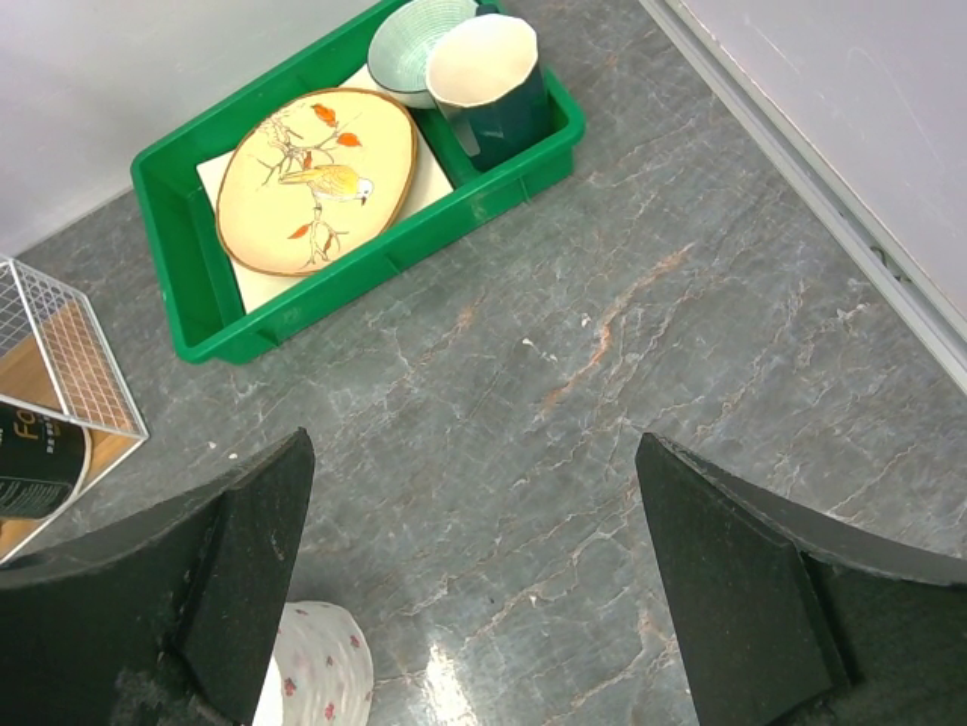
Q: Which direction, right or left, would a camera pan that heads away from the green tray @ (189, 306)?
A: right
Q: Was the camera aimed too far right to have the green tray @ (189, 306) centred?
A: yes
